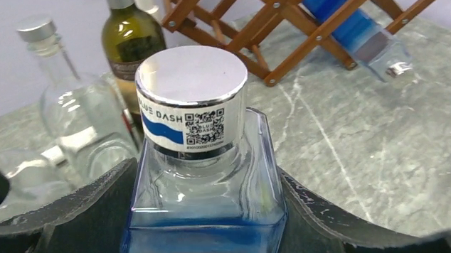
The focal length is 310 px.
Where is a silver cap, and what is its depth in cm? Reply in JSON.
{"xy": [35, 28], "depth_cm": 28.1}
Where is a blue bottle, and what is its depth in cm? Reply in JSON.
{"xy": [375, 48], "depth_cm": 46.0}
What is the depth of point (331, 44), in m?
0.526
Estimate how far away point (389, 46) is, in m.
0.444
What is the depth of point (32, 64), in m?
0.552
